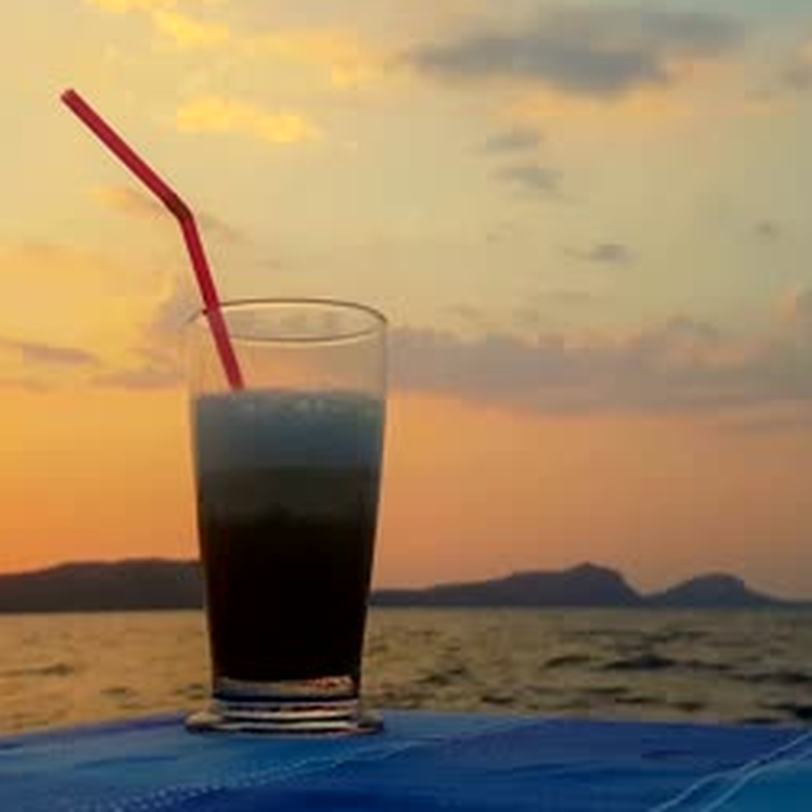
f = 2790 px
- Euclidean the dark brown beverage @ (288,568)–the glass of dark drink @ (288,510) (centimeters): 2.1
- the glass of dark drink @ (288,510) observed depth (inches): 38.2
